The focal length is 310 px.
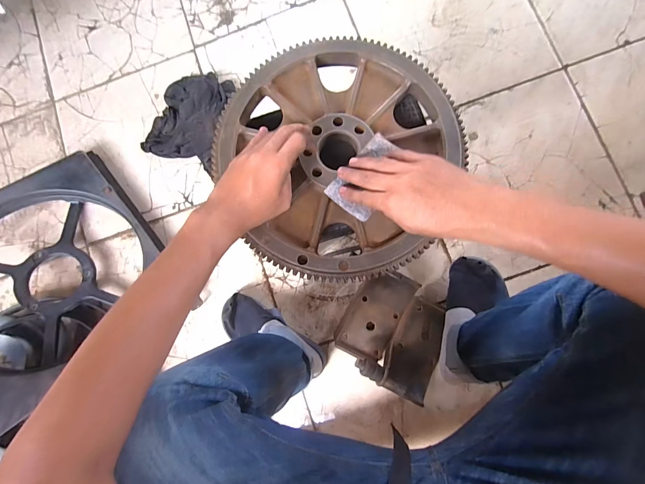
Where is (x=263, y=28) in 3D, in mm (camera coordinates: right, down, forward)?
(-151, -545, 805)

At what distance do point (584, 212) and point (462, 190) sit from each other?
0.303ft

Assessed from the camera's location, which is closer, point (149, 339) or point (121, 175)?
point (149, 339)

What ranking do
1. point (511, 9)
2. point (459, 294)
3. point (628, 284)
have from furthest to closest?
1. point (511, 9)
2. point (459, 294)
3. point (628, 284)

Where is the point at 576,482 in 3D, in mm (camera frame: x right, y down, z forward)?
(249, 237, 309)

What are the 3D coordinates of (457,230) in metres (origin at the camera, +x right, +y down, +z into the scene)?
(0.127, -0.010, 0.295)

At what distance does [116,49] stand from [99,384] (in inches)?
37.56

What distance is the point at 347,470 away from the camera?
347mm

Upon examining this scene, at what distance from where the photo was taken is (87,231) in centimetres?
77.8

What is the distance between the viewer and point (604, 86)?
2.319 ft

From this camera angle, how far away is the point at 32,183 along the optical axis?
28.32 inches

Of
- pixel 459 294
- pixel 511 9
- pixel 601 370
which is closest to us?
pixel 601 370

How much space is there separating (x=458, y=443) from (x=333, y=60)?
518 millimetres

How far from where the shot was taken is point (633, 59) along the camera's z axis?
706 mm

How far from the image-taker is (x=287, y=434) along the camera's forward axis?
34.3 cm

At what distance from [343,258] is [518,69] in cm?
68.4

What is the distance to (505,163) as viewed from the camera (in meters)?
0.71

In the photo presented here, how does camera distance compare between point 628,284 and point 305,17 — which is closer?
point 628,284

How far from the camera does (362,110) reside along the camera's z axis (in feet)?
1.33

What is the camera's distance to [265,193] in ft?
1.07

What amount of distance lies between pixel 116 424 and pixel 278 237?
0.753 feet

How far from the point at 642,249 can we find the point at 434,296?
48.1 cm

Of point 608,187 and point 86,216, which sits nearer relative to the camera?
point 608,187
